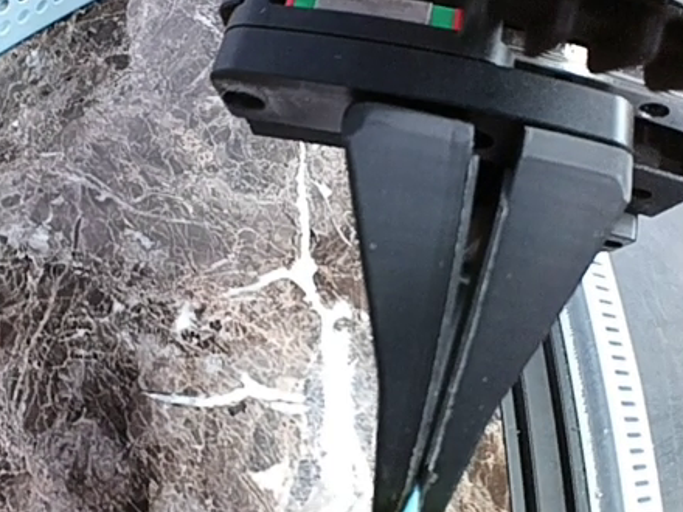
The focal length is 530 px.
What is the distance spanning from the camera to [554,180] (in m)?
0.07

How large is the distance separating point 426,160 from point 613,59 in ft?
0.12

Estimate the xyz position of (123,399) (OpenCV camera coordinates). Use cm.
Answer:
(-9.2, 5.9, 20.5)

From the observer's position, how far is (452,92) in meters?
0.08

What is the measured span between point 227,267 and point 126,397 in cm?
8.1

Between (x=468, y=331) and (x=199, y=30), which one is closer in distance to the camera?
(x=468, y=331)

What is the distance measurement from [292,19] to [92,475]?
0.609 feet

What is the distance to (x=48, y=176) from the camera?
0.793 feet

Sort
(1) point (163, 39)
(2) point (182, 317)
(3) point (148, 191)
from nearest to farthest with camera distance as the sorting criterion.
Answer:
(2) point (182, 317)
(3) point (148, 191)
(1) point (163, 39)

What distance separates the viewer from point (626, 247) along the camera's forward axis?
390mm

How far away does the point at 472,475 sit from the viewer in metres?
0.24

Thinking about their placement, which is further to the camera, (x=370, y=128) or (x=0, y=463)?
(x=0, y=463)

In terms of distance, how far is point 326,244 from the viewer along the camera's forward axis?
0.932 feet

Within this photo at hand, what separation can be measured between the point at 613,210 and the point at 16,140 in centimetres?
27.9

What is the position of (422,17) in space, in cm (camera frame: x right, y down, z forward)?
(1.3, -3.9, 8.0)

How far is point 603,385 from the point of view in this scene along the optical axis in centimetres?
30.5

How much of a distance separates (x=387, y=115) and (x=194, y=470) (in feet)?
0.58

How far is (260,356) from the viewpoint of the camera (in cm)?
23.8

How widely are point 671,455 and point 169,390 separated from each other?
12.60 inches

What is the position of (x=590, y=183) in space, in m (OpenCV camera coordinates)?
(0.037, -0.011, 0.073)

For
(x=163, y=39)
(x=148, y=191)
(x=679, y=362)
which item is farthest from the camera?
(x=679, y=362)

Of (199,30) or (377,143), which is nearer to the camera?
(377,143)

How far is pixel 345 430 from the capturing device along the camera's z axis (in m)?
0.23
